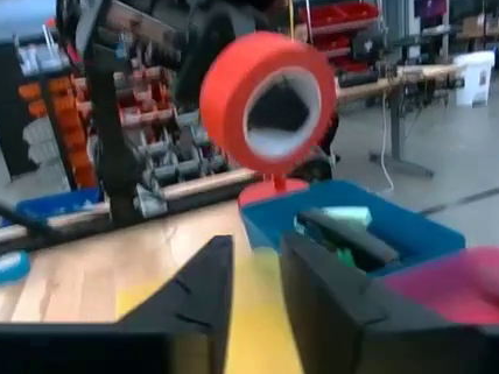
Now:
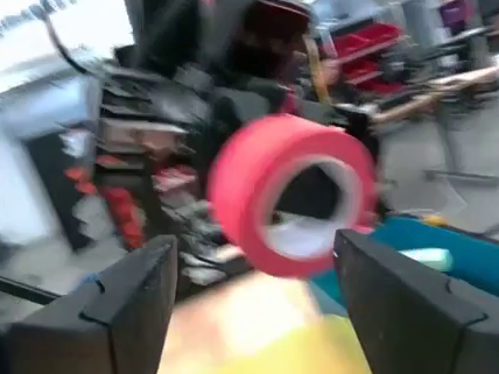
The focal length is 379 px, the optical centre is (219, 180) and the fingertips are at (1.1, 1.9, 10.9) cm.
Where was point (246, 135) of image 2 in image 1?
[240, 45]
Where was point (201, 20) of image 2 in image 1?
out of view
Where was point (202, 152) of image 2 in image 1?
[192, 59]
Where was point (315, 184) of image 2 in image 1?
[285, 101]
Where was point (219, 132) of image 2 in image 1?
[213, 42]
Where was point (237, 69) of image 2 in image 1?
out of view
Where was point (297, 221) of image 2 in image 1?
[269, 129]
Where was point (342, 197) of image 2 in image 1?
[306, 115]
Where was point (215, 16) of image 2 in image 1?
out of view
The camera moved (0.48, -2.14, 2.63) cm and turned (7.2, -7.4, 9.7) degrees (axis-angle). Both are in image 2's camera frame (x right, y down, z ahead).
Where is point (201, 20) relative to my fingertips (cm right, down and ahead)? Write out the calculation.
In image 1: out of view, so can't triangulate
Depth ≈ 25.4 cm
Right of the camera = (x − centre x) × depth ÷ focal length = (201 − 219) × 25.4 ÷ 379 = -1.2 cm
Down from the camera = (y − centre y) × depth ÷ focal length = (20 − 180) × 25.4 ÷ 379 = -10.7 cm
Offset = (right, down, depth) − fingertips = (-1.2, -10.7, 25.4) − (1.1, 1.9, 10.9) = (-2.3, -12.6, 14.5) cm
Would the fingertips close on that exact spot? no
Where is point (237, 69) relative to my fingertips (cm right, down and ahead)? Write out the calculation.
In image 1: out of view, so can't triangulate
Depth ≈ 22.8 cm
Right of the camera = (x − centre x) × depth ÷ focal length = (237 − 219) × 22.8 ÷ 379 = 1.1 cm
Down from the camera = (y − centre y) × depth ÷ focal length = (69 − 180) × 22.8 ÷ 379 = -6.7 cm
Offset = (right, down, depth) − fingertips = (1.1, -6.7, 22.8) − (1.1, 1.9, 10.9) = (0.0, -8.6, 11.9) cm
Would the fingertips close on that exact spot? no
